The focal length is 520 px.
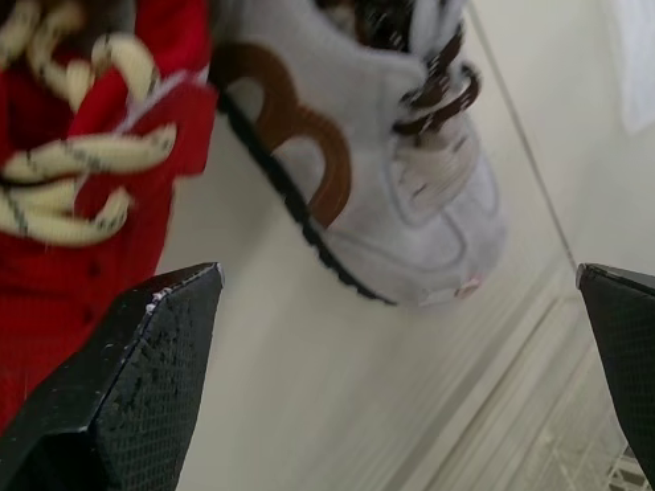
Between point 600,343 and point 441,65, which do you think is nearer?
point 600,343

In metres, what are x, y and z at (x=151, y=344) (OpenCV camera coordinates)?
(-0.023, 0.013, 0.070)

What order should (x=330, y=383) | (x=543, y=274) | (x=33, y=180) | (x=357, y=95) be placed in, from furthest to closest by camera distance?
1. (x=543, y=274)
2. (x=330, y=383)
3. (x=357, y=95)
4. (x=33, y=180)

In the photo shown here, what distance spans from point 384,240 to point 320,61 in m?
0.064

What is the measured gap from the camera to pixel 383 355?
206 millimetres

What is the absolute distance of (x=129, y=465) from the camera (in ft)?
0.209

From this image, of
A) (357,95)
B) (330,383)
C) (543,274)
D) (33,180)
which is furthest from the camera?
(543,274)

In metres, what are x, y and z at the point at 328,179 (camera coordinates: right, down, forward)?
(0.001, -0.020, 0.156)

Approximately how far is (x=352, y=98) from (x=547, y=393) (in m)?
0.205

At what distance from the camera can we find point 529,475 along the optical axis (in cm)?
25.9

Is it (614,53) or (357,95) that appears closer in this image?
(357,95)

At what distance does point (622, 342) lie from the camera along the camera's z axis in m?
0.084

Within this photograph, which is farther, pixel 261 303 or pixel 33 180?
pixel 261 303

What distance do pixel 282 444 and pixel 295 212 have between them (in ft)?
0.264

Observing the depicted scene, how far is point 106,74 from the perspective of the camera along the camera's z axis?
9.3 cm

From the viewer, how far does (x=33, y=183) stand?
92 mm

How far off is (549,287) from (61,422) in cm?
25.9

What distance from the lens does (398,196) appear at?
6.42 inches

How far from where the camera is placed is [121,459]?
0.062 m

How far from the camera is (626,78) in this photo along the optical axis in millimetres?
313

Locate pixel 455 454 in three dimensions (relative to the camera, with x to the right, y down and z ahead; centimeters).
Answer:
(5.8, 9.4, 23.1)

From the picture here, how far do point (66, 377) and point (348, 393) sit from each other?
145mm

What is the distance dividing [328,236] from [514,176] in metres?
0.126
